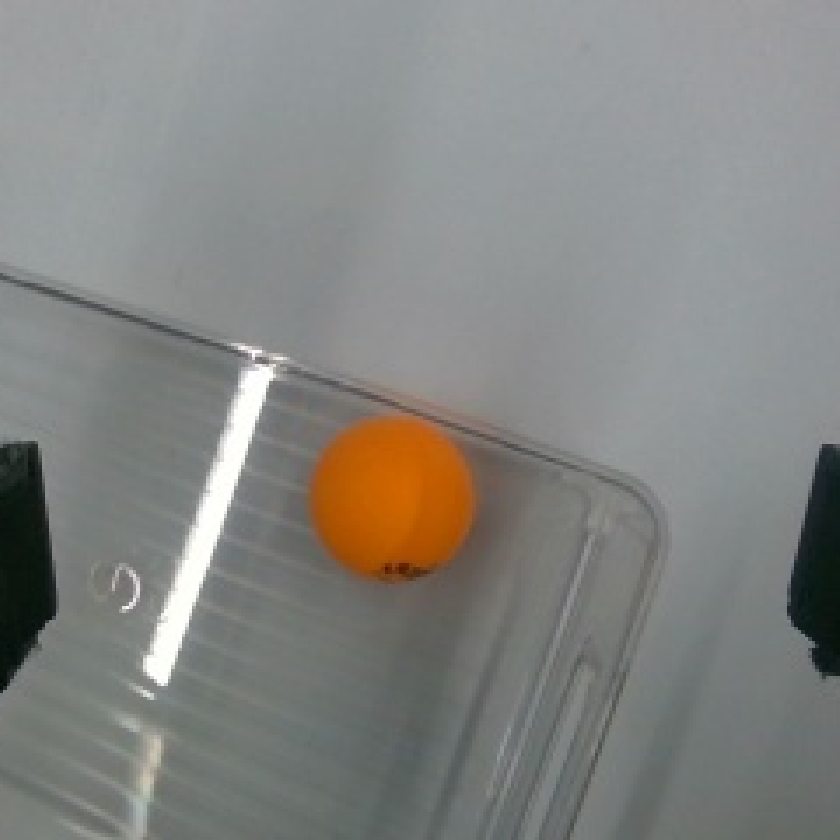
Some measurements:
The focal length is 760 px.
the orange ball_width: 3.9 centimetres
